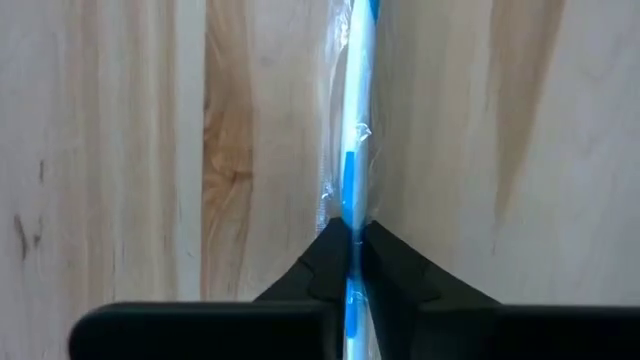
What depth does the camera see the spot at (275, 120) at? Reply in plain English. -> The spot at (275, 120) is at a depth of 10.2 cm.
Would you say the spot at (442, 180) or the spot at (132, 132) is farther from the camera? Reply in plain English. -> From the camera's viewpoint, the farther of the spot at (442, 180) and the spot at (132, 132) is the spot at (442, 180).
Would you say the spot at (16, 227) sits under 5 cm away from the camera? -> nope
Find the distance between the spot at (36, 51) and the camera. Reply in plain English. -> The scene depth at the spot at (36, 51) is 8.8 cm.
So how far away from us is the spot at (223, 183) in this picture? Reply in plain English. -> Judging by eye, the spot at (223, 183) is 10.2 cm from the camera.
